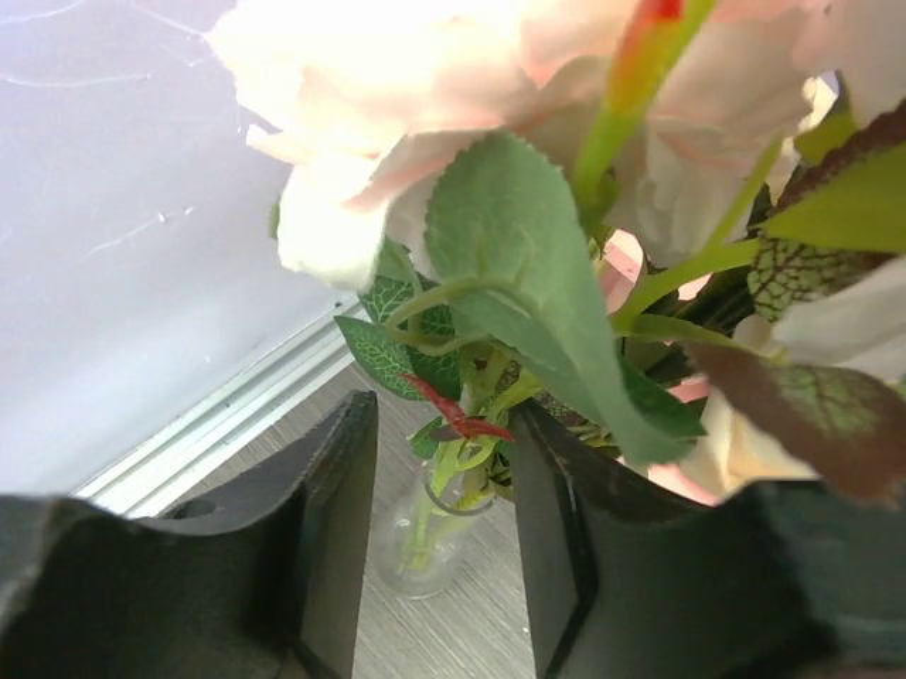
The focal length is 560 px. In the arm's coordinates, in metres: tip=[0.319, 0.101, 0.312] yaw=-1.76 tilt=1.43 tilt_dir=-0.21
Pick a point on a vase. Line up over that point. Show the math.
Vase: at (416, 569)
Where the gripper would land: (375, 581)
Gap right in the image ≈ 0.028 m
Gap up in the image ≈ 0.005 m
Image right, in the arm's axes = (cos(yaw), sin(yaw)) = (cos(-1.76), sin(-1.76)) = (-0.188, -0.982)
Image up, in the arm's axes = (-sin(yaw), cos(yaw)) = (0.982, -0.188)
Move = gap right × image right + gap up × image up = 0.028 × (-0.188, -0.982) + 0.005 × (0.982, -0.188) = (0.000, -0.028) m
Goal = tip + move = (0.319, 0.101) + (0.000, -0.028) = (0.319, 0.073) m
Distance to move = √(0.000² + (-0.028)²) = 0.028 m
Lined up already (within 0.02 m)? 0.028 ≥ 0.02, so no
